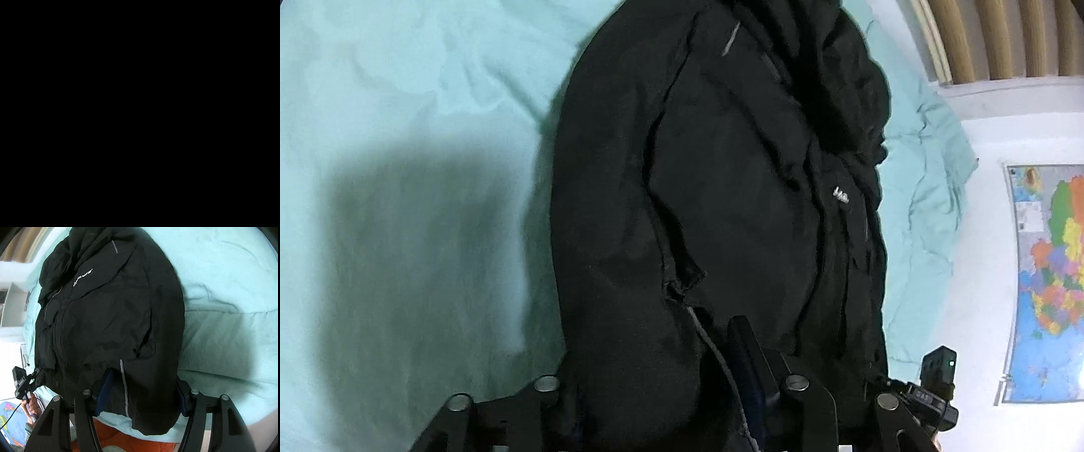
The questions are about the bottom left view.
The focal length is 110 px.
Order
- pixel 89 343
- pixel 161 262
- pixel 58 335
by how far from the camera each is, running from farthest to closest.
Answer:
pixel 58 335, pixel 89 343, pixel 161 262

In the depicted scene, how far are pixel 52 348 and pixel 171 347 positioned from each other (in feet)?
0.987

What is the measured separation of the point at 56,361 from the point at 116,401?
8.62 inches

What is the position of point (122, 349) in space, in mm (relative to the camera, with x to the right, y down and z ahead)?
(-19, 11, 128)

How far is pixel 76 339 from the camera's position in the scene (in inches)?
7.02

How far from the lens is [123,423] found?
5.32 inches

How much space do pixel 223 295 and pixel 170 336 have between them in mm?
83

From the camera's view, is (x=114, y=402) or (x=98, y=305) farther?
(x=98, y=305)

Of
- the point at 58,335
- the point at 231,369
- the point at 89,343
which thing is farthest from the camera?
the point at 58,335

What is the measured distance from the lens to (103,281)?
0.158 meters

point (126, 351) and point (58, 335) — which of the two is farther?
point (58, 335)

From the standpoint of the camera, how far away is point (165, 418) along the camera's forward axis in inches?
3.35

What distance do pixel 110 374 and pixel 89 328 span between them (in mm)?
92

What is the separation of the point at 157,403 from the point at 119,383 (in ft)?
0.162

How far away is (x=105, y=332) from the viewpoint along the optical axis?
0.480 feet

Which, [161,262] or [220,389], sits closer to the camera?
[220,389]

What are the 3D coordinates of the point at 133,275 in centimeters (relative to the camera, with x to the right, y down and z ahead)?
(-0.8, -9.2, 13.8)

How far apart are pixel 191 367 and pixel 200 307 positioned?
2.81 inches

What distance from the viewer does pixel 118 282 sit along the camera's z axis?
148 millimetres

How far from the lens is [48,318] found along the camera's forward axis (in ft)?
0.834

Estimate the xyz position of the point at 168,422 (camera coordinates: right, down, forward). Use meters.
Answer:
(0.030, 0.083, 0.084)

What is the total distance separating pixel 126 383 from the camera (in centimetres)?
11.3

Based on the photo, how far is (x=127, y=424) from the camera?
133 mm
